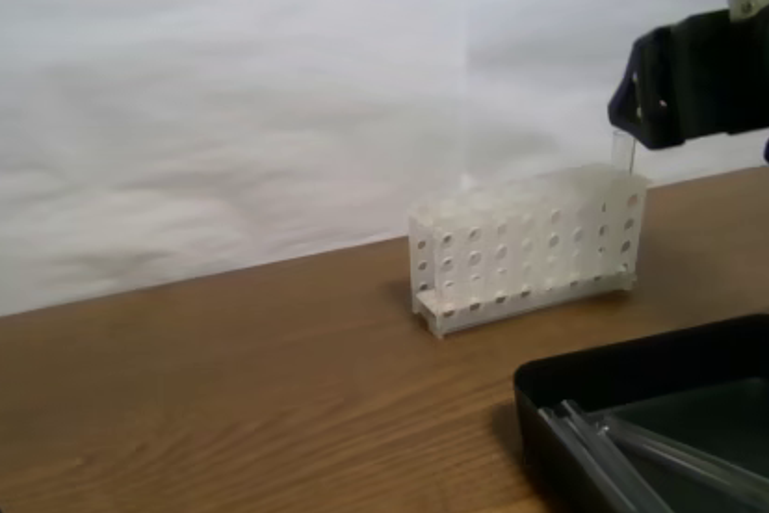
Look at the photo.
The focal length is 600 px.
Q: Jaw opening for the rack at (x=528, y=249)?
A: 4.1 in.
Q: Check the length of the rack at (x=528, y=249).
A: 7.4 in.
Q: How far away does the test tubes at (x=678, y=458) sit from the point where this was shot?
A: 13.0 in.
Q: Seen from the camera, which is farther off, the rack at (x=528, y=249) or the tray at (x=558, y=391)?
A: The rack.
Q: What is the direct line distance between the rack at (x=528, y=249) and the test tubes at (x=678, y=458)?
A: 7.5 in.
